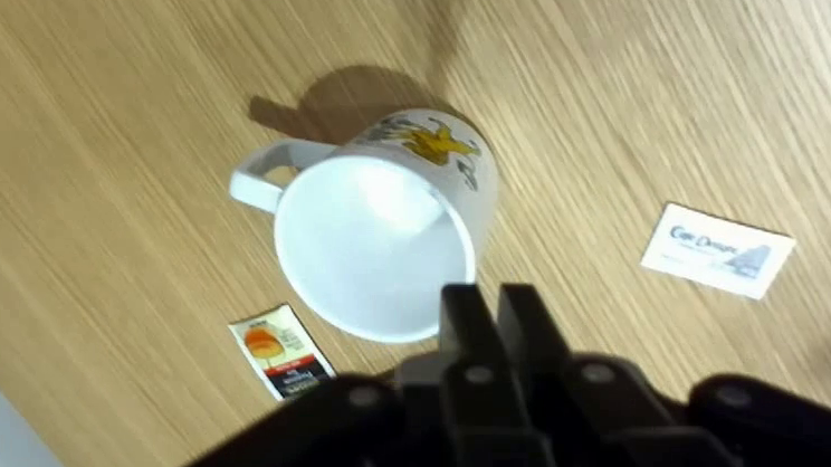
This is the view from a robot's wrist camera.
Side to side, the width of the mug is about 4 in.
